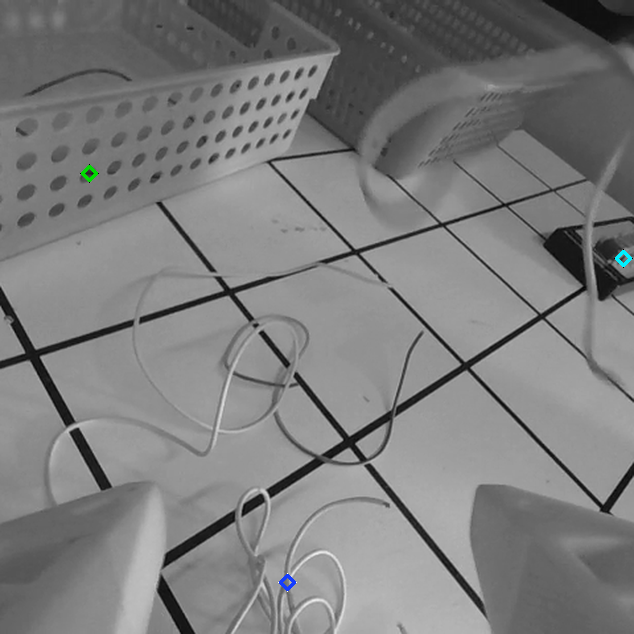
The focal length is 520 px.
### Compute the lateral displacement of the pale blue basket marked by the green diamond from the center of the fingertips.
Roughly 0.105 meters to the left.

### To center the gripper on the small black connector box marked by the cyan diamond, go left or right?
Going by the photo, right.

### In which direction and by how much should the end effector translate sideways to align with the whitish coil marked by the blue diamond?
Something like 0.010 meters to the left.

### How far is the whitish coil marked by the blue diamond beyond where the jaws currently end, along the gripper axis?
About 0.058 meters, forward only.

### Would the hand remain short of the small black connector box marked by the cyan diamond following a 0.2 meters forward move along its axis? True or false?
True

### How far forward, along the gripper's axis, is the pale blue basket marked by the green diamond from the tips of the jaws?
Around 0.178 meters to go.

